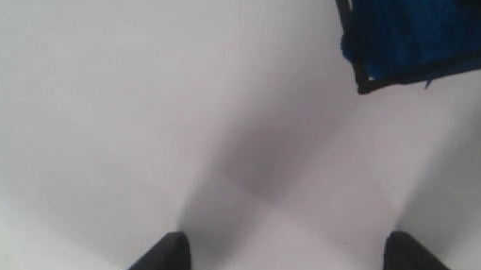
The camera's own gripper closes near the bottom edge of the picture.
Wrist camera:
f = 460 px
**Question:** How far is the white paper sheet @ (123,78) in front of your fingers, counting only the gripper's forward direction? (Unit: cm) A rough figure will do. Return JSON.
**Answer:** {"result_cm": 1}

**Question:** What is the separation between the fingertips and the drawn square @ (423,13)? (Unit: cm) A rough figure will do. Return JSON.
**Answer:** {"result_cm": 7}

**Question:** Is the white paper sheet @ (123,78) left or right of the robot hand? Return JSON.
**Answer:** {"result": "left"}

